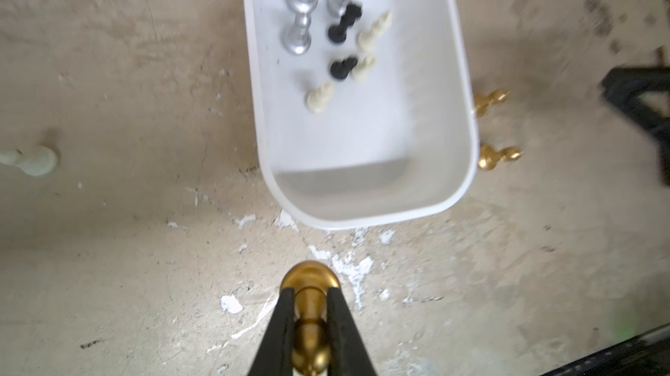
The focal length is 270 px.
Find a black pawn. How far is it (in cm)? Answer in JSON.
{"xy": [338, 30], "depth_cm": 24.0}
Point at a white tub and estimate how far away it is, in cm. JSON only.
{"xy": [375, 162], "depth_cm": 24.9}
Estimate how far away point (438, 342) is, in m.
0.247
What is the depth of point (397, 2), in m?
0.267
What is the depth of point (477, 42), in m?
0.301
